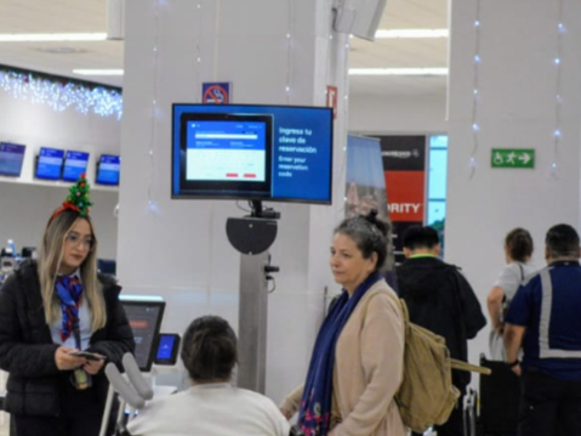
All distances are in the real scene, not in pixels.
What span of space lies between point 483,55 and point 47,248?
6536 mm

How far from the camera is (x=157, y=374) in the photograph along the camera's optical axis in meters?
6.44

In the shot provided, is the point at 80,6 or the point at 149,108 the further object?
the point at 80,6

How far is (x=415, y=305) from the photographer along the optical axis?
26.0 ft

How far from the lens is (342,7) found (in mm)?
7484

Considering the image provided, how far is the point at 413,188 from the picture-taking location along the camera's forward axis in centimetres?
2772

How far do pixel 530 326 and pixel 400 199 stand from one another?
20043 millimetres

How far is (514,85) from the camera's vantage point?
36.9 feet

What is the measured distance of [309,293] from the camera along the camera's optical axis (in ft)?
23.9

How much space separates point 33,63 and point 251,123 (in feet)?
61.0

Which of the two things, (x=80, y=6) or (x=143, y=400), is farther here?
(x=80, y=6)

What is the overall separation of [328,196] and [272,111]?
0.42 m

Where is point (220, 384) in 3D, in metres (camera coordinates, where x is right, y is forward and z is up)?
(-0.20, 4.53, -0.46)

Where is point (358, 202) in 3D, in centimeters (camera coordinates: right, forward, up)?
(37, 886, 9)

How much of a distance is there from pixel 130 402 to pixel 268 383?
111 inches

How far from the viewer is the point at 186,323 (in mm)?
7295

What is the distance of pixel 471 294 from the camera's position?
314 inches

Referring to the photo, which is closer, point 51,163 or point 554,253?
point 554,253

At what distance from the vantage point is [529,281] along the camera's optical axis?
7.83 metres

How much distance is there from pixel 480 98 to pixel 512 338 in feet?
12.2

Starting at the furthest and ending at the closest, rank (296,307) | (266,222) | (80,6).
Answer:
(80,6) > (296,307) > (266,222)

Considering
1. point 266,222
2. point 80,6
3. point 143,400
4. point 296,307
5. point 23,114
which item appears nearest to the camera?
point 143,400

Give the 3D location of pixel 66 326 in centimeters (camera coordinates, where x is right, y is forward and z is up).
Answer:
(-73, 531, -35)
